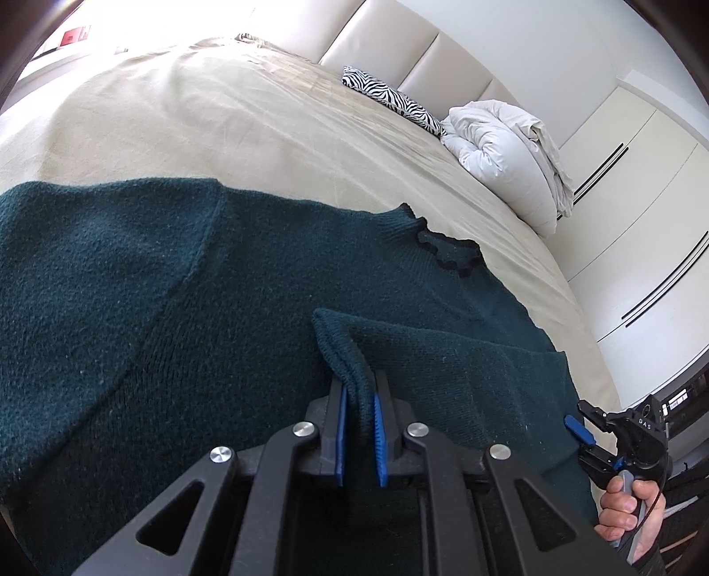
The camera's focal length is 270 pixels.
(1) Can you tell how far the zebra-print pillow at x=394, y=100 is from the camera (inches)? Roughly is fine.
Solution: 41in, roughly.
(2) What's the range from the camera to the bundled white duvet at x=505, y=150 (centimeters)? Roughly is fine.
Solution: The camera is 80cm from the bundled white duvet at x=505, y=150.
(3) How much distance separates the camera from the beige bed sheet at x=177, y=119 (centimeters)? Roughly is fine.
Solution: The camera is 16cm from the beige bed sheet at x=177, y=119.
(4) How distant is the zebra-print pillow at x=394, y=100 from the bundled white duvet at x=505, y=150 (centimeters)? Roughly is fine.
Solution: Roughly 60cm in a straight line.
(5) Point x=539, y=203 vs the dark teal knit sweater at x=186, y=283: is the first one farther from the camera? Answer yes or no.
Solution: Yes
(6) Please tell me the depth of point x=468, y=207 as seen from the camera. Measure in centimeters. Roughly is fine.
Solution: 49cm or so.
